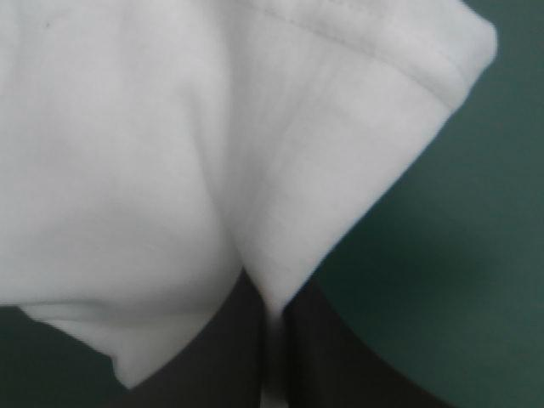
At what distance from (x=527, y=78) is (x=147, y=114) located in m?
0.123

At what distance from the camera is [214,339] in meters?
0.080

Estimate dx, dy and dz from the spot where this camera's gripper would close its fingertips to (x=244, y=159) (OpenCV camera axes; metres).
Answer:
(-0.009, -0.040, 0.004)

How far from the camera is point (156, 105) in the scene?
0.463 ft

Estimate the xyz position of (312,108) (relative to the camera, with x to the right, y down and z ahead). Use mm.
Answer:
(11, -21, 117)

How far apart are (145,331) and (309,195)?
7.5cm

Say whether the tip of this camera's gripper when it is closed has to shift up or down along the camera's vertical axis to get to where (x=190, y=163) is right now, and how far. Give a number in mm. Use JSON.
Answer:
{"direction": "up", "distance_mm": 39}

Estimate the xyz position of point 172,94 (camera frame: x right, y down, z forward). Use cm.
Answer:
(-3.3, -3.0, 14.0)

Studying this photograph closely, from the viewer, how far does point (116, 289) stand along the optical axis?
138 mm

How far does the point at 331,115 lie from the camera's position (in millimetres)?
115

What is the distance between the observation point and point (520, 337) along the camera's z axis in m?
0.142

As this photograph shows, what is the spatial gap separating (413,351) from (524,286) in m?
0.043

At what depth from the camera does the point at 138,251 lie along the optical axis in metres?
0.139

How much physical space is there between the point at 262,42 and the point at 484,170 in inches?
3.25

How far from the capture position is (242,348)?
7.7 centimetres

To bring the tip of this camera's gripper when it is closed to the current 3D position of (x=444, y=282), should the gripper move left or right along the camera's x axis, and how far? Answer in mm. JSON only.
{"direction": "right", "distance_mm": 57}

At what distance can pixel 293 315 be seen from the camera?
0.300 ft

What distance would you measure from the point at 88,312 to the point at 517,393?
14.7cm

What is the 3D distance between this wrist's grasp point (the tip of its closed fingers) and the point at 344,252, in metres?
0.036

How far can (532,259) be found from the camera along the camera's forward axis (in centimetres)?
14.0

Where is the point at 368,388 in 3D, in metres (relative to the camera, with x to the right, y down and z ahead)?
(0.015, 0.031, 0.064)

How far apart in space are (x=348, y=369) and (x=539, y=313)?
104 millimetres
